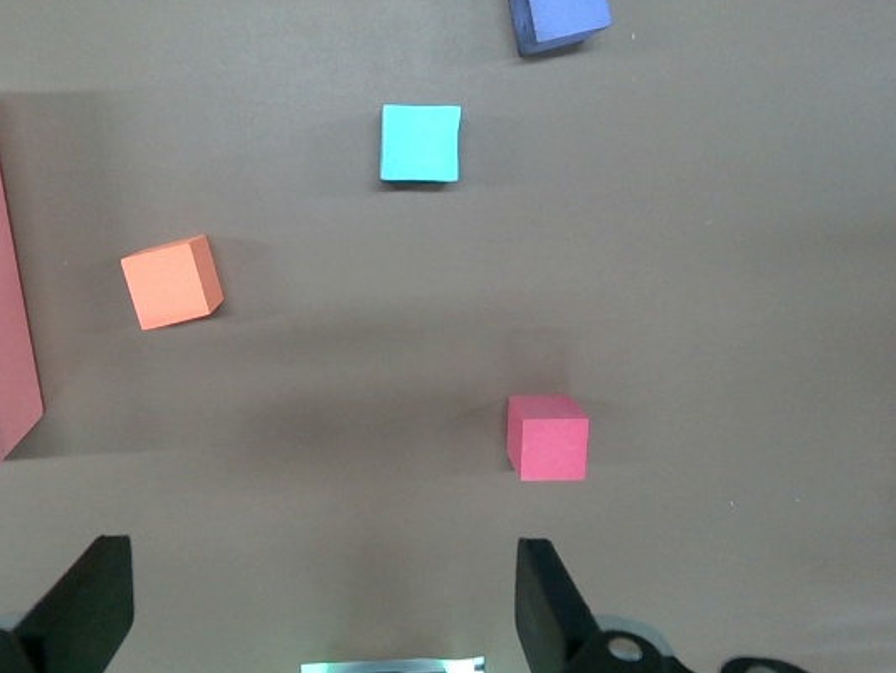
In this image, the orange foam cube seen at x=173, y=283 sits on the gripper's left.
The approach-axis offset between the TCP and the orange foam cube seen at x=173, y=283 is 380 millimeters.
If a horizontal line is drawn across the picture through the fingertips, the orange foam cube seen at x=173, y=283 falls above it.
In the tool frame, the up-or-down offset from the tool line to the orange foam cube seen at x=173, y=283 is 48 millimeters up.
